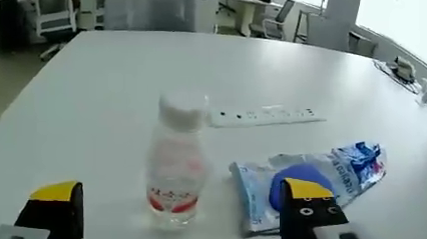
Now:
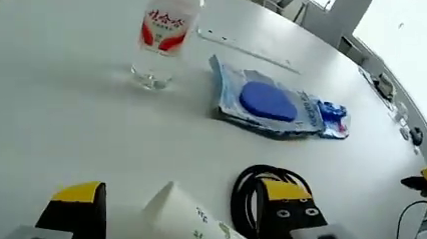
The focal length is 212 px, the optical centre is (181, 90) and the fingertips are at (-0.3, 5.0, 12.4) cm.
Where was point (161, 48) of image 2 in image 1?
[175, 211]
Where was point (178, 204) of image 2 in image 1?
out of view
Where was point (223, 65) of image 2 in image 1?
[245, 168]
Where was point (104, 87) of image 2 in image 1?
[129, 237]
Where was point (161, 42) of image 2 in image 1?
[173, 208]
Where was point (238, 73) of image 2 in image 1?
[263, 168]
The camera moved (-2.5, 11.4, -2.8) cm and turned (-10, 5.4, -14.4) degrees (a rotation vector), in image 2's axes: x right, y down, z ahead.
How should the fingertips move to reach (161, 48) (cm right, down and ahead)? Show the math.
Match in image 1: (175, 211)
Lens distortion: too large to triangulate
Depth by eye ≈ 21.0 cm
Right of the camera = (x - centre x) × depth / focal length = (161 - 181) × 21.0 / 212 = -2.0 cm
Down from the camera = (y - centre y) × depth / focal length = (48 - 90) × 21.0 / 212 = -4.2 cm
Offset = (right, down, depth) - fingertips = (-2.0, -4.2, 21.0) - (-0.3, 5.0, 12.4) = (-1.7, -9.2, 8.6) cm
Is that point where the fingertips would close? no
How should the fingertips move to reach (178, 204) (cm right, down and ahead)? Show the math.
Match in image 1: out of view, so can't triangulate
Depth by eye ≈ 11.1 cm
Right of the camera ≈ -0.2 cm
Down from the camera ≈ 6.7 cm
Offset = (right, down, depth) - fingertips = (-0.2, 6.7, 11.1) - (-0.3, 5.0, 12.4) = (0.1, 1.7, -1.3) cm
Is that point where the fingertips would close? maybe
